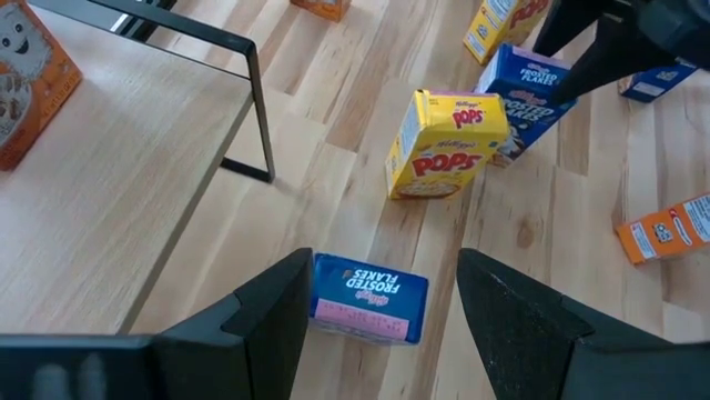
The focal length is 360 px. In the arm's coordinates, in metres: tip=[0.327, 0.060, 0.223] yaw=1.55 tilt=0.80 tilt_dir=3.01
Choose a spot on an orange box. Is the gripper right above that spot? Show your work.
Orange box: pixel (671, 232)
Spot straight below the gripper: (355, 316)
Gap right in the image ~ 0.309 m
Gap up in the image ~ 0.089 m
Image right, in the arm's axes = (cos(yaw), sin(yaw)) = (cos(1.55), sin(1.55)) = (0.021, 1.000)
Image up, in the arm's axes = (-sin(yaw), cos(yaw)) = (-1.000, 0.021)
Move = gap right * image right + gap up * image up = 0.309 * (0.021, 1.000) + 0.089 * (-1.000, 0.021) = (-0.083, 0.311) m
Target = tip + move = (0.327, 0.060) + (-0.083, 0.311) = (0.244, 0.371) m
Length of the move = sqrt((-0.083)**2 + 0.311**2) = 0.322 m
Lined up (within 0.02 m)? 0.322 >= 0.02, so no
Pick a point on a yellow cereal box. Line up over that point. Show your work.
Yellow cereal box: pixel (452, 135)
Spot straight below the gripper: (355, 316)
Gap right in the image ~ 0.075 m
Gap up in the image ~ 0.136 m
Image right, in the arm's axes = (cos(yaw), sin(yaw)) = (cos(1.55), sin(1.55)) = (0.021, 1.000)
Image up, in the arm's axes = (-sin(yaw), cos(yaw)) = (-1.000, 0.021)
Move = gap right * image right + gap up * image up = 0.075 * (0.021, 1.000) + 0.136 * (-1.000, 0.021) = (-0.134, 0.078) m
Target = tip + move = (0.327, 0.060) + (-0.134, 0.078) = (0.193, 0.138) m
Length of the move = sqrt((-0.134)**2 + 0.078**2) = 0.155 m
Already lined up (within 0.02 m)? 0.155 >= 0.02, so no
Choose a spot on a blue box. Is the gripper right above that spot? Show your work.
Blue box: pixel (524, 73)
Spot straight below the gripper: (355, 316)
Gap right in the image ~ 0.143 m
Gap up in the image ~ 0.198 m
Image right, in the arm's axes = (cos(yaw), sin(yaw)) = (cos(1.55), sin(1.55)) = (0.021, 1.000)
Image up, in the arm's axes = (-sin(yaw), cos(yaw)) = (-1.000, 0.021)
Move = gap right * image right + gap up * image up = 0.143 * (0.021, 1.000) + 0.198 * (-1.000, 0.021) = (-0.195, 0.147) m
Target = tip + move = (0.327, 0.060) + (-0.195, 0.147) = (0.132, 0.207) m
Length of the move = sqrt((-0.195)**2 + 0.147**2) = 0.244 m
Lined up (within 0.02 m)? 0.244 >= 0.02, so no
